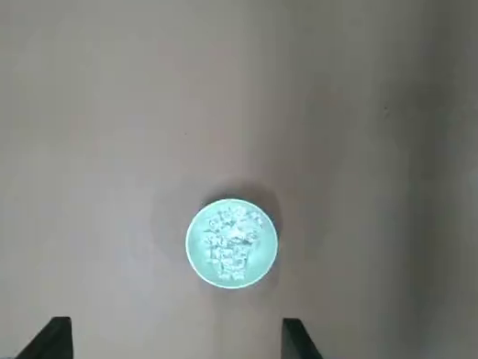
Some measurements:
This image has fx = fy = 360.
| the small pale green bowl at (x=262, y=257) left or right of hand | right |
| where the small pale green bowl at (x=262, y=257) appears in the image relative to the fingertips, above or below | above |
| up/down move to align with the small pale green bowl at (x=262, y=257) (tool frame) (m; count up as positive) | -0.08 |
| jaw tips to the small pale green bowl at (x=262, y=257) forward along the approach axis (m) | 0.40 |
